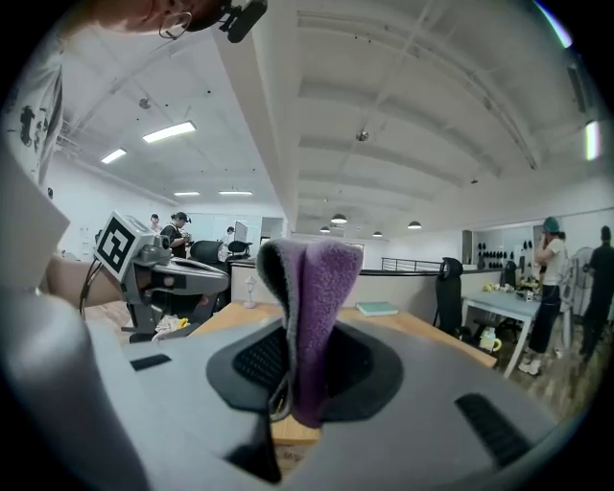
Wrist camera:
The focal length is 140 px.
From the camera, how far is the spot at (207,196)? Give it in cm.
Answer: Approx. 535.9 centimeters
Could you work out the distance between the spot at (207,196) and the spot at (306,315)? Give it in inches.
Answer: Approx. 278.1 inches
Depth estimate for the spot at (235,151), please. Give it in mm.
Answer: Approx. 3299 millimeters
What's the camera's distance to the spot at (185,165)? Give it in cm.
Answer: Approx. 354.4 centimeters
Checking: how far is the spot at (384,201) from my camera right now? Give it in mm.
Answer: Approx. 5422 millimeters
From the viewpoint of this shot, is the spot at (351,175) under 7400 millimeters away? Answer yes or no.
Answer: Yes
